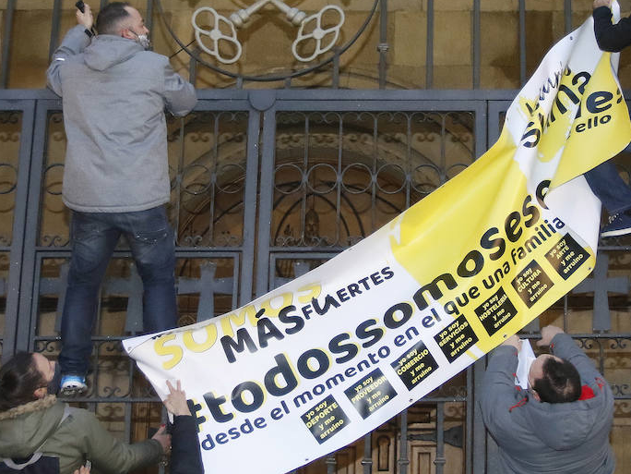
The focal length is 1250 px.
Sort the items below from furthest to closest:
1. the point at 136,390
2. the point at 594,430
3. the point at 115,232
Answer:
the point at 136,390 > the point at 115,232 > the point at 594,430

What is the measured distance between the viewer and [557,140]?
631cm

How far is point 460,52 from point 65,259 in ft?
13.6

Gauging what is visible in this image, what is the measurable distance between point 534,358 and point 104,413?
4.41 metres

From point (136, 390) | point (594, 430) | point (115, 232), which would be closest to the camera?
point (594, 430)

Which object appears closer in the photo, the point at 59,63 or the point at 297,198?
the point at 59,63

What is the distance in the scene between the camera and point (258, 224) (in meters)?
6.61

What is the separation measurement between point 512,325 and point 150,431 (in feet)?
13.7

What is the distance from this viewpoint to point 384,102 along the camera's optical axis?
6726mm

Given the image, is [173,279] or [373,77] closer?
[173,279]

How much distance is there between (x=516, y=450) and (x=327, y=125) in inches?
188

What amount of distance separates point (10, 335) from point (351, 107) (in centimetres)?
215

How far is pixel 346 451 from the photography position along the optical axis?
940cm

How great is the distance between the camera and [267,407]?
6.05 metres

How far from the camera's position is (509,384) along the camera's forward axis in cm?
566

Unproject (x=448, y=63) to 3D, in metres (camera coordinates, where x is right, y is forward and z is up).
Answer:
(1.04, 9.83, 1.36)

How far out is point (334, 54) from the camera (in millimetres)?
6844

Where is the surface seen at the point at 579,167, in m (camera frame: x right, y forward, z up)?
(1.30, 6.18, 0.34)

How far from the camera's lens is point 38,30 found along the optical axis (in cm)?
1008

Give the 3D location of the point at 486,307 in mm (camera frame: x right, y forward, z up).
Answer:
(833, 6136, -341)

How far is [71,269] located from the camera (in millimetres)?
6282

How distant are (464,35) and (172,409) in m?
5.41

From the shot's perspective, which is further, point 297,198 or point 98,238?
point 297,198
